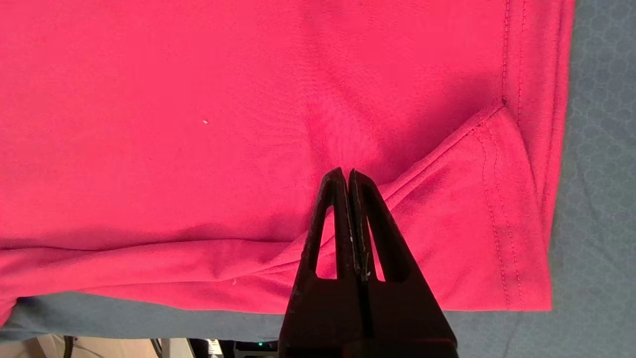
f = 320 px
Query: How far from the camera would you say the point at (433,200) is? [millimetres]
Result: 180 mm
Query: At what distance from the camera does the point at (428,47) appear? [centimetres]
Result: 16.2 cm
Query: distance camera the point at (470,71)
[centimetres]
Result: 16.2 cm
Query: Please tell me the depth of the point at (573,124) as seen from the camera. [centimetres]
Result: 16.1 cm
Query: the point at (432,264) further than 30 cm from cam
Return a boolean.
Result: false
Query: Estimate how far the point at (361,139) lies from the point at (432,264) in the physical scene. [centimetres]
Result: 8.9 cm
